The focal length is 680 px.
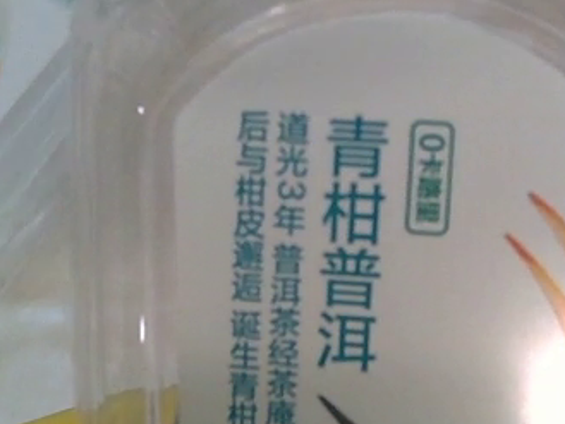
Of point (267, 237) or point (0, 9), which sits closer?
point (267, 237)

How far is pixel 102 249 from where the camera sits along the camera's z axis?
0.224 metres

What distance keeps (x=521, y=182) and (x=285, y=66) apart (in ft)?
0.073

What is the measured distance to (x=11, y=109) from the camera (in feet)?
0.572

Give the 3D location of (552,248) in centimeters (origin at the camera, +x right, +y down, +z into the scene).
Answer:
(2.3, 0.3, 5.5)

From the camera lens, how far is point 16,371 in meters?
0.221

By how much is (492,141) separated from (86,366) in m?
0.190

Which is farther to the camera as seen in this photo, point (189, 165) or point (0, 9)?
point (0, 9)

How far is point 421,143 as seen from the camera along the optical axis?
0.056 m

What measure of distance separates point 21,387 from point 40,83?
0.328ft

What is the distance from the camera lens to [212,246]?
5.9 cm

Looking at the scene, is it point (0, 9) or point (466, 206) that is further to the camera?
point (0, 9)

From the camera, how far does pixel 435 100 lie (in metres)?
0.055

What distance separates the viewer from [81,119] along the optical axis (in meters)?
0.228

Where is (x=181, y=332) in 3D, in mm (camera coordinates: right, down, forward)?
(-9, 10, 60)

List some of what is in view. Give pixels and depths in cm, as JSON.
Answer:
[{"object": "white-labelled bottle", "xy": [404, 242], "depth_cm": 5.7}]

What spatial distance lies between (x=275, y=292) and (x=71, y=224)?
7.07 inches

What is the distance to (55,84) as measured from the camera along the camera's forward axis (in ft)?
0.570
